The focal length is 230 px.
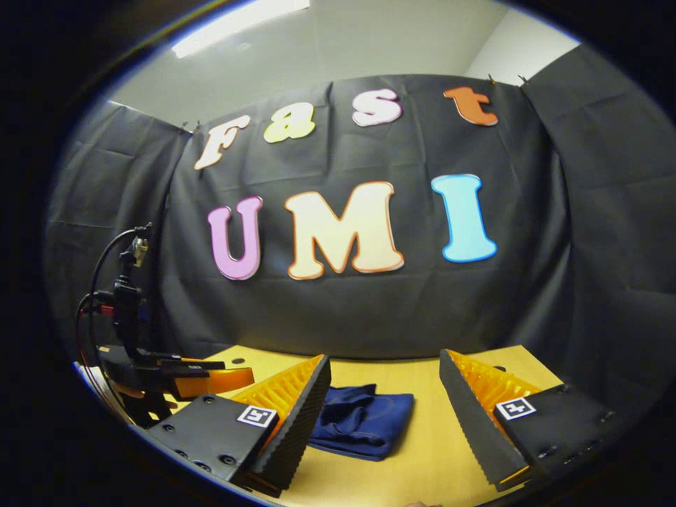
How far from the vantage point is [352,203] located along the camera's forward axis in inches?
28.93

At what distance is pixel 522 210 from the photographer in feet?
1.802

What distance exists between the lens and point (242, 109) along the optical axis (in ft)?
3.032

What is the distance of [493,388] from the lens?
0.071 metres

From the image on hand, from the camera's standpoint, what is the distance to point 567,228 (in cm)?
49.2

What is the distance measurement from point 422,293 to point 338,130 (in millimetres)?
770

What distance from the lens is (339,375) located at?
0.618 metres

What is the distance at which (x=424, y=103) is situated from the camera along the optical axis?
2.278 ft

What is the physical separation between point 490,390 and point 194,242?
1.108 metres

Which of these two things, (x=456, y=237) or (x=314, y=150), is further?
(x=314, y=150)

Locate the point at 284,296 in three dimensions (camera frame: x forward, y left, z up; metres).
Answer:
(0.778, 0.194, -0.172)

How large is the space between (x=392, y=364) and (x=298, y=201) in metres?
0.716

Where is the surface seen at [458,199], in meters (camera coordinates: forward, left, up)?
(0.629, -0.379, 0.202)

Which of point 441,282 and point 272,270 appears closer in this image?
point 441,282

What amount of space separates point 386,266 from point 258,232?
0.492 metres

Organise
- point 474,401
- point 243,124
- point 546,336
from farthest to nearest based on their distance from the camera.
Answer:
point 243,124 > point 546,336 > point 474,401

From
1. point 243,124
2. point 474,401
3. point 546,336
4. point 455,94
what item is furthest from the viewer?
point 243,124

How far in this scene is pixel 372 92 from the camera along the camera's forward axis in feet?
2.467

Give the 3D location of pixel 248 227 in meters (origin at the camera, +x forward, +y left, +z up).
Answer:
(0.815, 0.349, 0.114)

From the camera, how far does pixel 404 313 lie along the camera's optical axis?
2.184 ft

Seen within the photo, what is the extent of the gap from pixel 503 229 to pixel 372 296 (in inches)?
19.54

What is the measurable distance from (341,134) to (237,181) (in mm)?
482

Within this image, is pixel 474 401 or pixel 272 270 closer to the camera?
pixel 474 401
